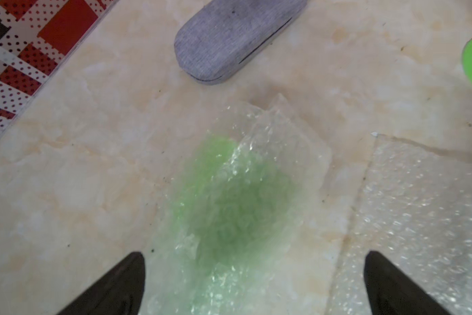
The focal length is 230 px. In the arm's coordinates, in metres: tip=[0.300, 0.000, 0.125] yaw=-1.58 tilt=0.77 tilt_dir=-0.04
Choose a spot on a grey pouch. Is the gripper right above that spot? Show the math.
Grey pouch: pixel (236, 25)
Where the gripper would land: (250, 250)
Offset right in the image ~ -0.013 m
Offset up in the image ~ 0.180 m
Image right, in the arm's axes = (cos(yaw), sin(yaw)) = (cos(-1.58), sin(-1.58)) = (-0.009, -1.000)
Image up, in the arm's axes = (-sin(yaw), cos(yaw)) = (1.000, -0.009)
Move = offset right * image right + offset up * image up = -0.013 * (-0.009, -1.000) + 0.180 * (1.000, -0.009) = (0.180, 0.011) m
New position = tip + move = (0.300, 0.000) + (0.180, 0.011) = (0.480, 0.011) m
Distance to move = sqrt(0.180**2 + 0.011**2) = 0.180 m
Lined up (within 0.02 m)? 0.180 >= 0.02, so no
